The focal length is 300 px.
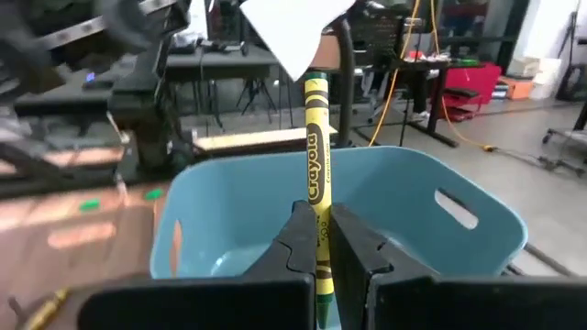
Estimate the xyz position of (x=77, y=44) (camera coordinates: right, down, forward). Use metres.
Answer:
(-0.188, -0.102, 0.249)

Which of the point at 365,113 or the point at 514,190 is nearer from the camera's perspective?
the point at 514,190

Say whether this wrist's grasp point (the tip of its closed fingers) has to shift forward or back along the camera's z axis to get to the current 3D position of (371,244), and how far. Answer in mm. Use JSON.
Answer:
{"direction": "back", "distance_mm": 37}

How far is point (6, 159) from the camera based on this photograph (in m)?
0.43

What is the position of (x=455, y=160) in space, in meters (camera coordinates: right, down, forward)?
(1.397, -0.035, 2.645)

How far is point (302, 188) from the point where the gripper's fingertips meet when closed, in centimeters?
23.8

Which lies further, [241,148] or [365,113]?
[365,113]

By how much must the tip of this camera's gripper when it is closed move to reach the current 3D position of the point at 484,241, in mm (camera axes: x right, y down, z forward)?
(153, 49, 150)

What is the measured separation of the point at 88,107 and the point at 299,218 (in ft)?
3.03

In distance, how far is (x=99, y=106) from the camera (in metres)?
0.80

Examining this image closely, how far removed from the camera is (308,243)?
0.07 metres

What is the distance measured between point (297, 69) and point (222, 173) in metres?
0.20

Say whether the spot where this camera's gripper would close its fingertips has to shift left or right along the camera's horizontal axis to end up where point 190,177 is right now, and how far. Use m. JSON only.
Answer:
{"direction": "left", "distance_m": 0.116}

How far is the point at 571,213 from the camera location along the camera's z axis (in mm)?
1945

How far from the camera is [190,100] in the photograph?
3445mm

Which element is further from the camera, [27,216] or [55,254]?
[27,216]

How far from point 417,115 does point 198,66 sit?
3.07 meters

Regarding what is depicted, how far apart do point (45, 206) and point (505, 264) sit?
22.49 inches

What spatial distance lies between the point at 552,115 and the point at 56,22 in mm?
5097

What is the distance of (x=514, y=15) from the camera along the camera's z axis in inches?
180.18

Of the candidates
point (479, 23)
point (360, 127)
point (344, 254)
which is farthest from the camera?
point (479, 23)

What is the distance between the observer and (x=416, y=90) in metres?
3.05

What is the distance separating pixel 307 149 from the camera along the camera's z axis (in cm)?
10.6

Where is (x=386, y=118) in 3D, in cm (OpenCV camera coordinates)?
(100.5, -53.0, 341.5)

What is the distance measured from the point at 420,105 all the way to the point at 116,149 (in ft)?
10.25

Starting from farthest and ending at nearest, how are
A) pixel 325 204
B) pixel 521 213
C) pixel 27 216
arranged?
1. pixel 521 213
2. pixel 27 216
3. pixel 325 204

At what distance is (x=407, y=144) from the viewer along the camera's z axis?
2.99 meters
